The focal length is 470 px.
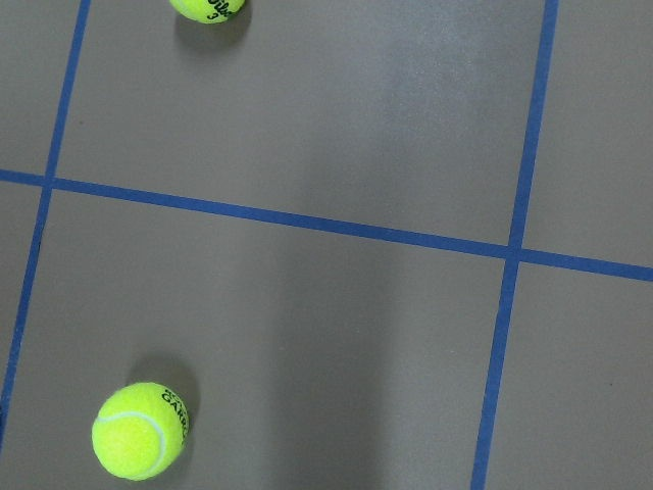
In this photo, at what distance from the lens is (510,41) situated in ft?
1.22

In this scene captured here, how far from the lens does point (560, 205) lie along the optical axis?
35.8 centimetres

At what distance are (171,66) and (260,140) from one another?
10.6 centimetres

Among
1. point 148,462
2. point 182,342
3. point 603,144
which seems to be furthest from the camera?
point 182,342

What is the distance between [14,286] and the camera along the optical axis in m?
0.42

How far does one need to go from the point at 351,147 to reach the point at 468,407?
22.3cm

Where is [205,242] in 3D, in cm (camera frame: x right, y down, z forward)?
(-10.2, -0.1, 39.7)

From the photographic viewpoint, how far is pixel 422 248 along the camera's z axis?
37.1cm

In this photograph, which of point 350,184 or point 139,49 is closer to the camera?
point 350,184

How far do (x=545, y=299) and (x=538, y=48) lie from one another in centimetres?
19.5

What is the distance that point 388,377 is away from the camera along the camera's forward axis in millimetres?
369

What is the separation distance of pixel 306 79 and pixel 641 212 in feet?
0.92

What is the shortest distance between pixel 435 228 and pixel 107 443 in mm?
287

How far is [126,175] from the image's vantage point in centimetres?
41.1

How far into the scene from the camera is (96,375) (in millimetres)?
404

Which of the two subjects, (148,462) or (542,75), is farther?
(542,75)

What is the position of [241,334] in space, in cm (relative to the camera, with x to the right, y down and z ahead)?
(-7.0, 7.5, 38.8)

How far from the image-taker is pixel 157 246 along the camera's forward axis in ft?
1.32

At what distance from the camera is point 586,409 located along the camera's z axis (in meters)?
0.35

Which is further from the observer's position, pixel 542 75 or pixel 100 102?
pixel 100 102

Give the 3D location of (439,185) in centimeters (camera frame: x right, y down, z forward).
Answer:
(8.9, -4.6, 37.2)

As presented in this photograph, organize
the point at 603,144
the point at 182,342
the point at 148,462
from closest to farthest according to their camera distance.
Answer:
the point at 148,462 < the point at 603,144 < the point at 182,342

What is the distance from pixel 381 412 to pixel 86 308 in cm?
26.6
